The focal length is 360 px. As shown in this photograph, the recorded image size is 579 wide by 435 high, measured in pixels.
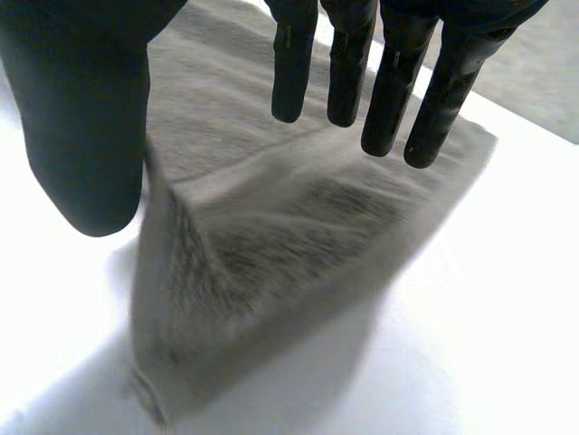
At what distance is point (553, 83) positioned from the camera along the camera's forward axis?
20.05 inches

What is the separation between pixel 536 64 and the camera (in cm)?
51.0

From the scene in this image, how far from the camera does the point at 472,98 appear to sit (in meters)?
0.524

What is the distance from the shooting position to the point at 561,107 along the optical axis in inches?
20.29

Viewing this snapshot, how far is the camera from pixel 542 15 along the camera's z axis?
0.486 metres

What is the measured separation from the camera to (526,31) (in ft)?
1.642

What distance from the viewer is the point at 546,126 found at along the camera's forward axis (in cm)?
53.3

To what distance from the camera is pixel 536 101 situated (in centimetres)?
52.7

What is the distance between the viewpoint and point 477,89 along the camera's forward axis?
56.0 cm
